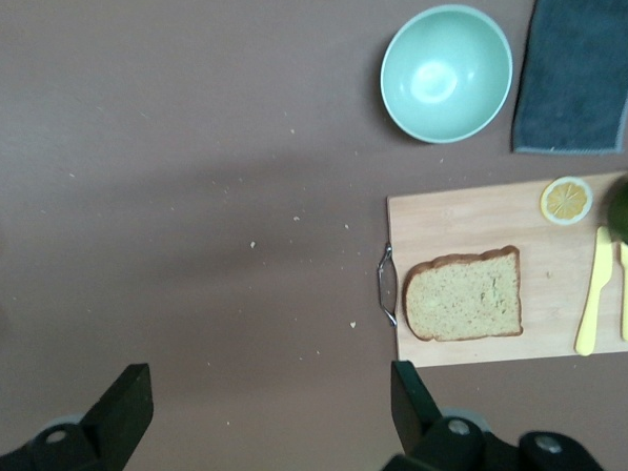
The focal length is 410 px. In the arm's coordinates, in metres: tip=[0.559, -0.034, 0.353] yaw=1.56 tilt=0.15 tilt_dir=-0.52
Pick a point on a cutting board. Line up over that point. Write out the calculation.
Cutting board: at (468, 221)
Where the gripper would land: (308, 198)
Offset right in the picture ~ 0.195 m
Offset up in the picture ~ -0.027 m
Picture right, in the arm's axes = (cos(yaw), sin(yaw)) = (cos(1.56), sin(1.56)) = (0.011, 1.000)
Picture up, in the arm's axes = (-sin(yaw), cos(yaw)) = (-1.000, 0.011)
Move = offset right * picture right + offset up * picture up = 0.195 * (0.011, 1.000) + (-0.027) * (-1.000, 0.011) = (0.029, 0.195) m
New position = tip + move = (0.559, -0.034) + (0.029, 0.195) = (0.588, 0.161) m
Length of the move = sqrt(0.029**2 + 0.195**2) = 0.197 m
Already lined up (within 0.02 m)? 0.197 >= 0.02, so no
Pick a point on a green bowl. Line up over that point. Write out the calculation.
Green bowl: at (447, 61)
Where the gripper would land: (308, 198)
Offset right in the picture ~ 0.154 m
Offset up in the picture ~ 0.157 m
Picture right, in the arm's axes = (cos(yaw), sin(yaw)) = (cos(1.56), sin(1.56)) = (0.011, 1.000)
Picture up, in the arm's axes = (-sin(yaw), cos(yaw)) = (-1.000, 0.011)
Move = offset right * picture right + offset up * picture up = 0.154 * (0.011, 1.000) + 0.157 * (-1.000, 0.011) = (-0.155, 0.156) m
New position = tip + move = (0.559, -0.034) + (-0.155, 0.156) = (0.404, 0.122) m
Length of the move = sqrt((-0.155)**2 + 0.156**2) = 0.220 m
Already lined up (within 0.02 m)? 0.220 >= 0.02, so no
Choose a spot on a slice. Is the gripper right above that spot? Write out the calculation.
Slice: at (461, 297)
Where the gripper would land: (308, 198)
Offset right in the picture ~ 0.190 m
Offset up in the picture ~ -0.120 m
Picture right, in the arm's axes = (cos(yaw), sin(yaw)) = (cos(1.56), sin(1.56)) = (0.011, 1.000)
Picture up, in the arm's axes = (-sin(yaw), cos(yaw)) = (-1.000, 0.011)
Move = offset right * picture right + offset up * picture up = 0.190 * (0.011, 1.000) + (-0.120) * (-1.000, 0.011) = (0.122, 0.189) m
New position = tip + move = (0.559, -0.034) + (0.122, 0.189) = (0.681, 0.155) m
Length of the move = sqrt(0.122**2 + 0.189**2) = 0.225 m
Lined up (within 0.02 m)? 0.225 >= 0.02, so no
